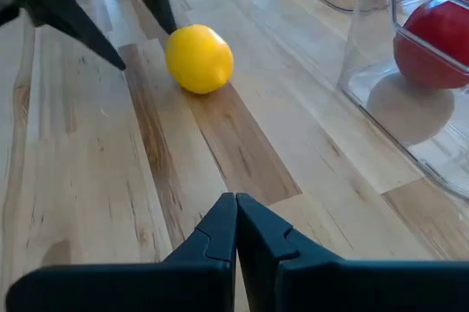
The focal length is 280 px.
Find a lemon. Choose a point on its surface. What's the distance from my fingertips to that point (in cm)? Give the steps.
Where the fingertips would meet: at (239, 205), depth ≈ 10.9 cm
Lemon: at (199, 55), depth ≈ 21.5 cm
Forward = object depth − fingertip depth = 21.5 − 10.9 = 10.6 cm
Right of the fingertips ≈ -2.0 cm
Down from the fingertips ≈ -9.7 cm
Total distance = √(forward² + right² + down²) = √(10.6² + (-2.0)² + (-9.7)²) = 14.5 cm
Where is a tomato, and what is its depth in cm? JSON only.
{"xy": [442, 22], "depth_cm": 19.5}
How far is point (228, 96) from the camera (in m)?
0.245
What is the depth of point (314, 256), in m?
0.060
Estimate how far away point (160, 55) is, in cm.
29.1
